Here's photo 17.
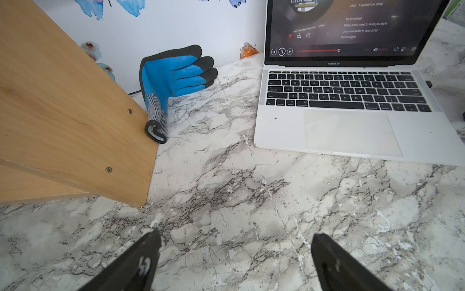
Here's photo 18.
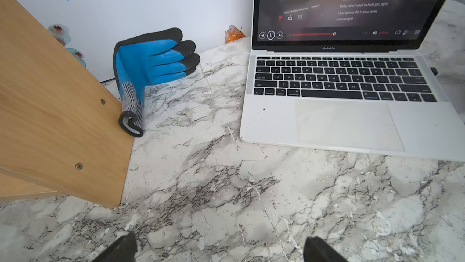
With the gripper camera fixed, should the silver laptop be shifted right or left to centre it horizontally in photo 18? left
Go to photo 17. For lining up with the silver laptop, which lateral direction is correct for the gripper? right
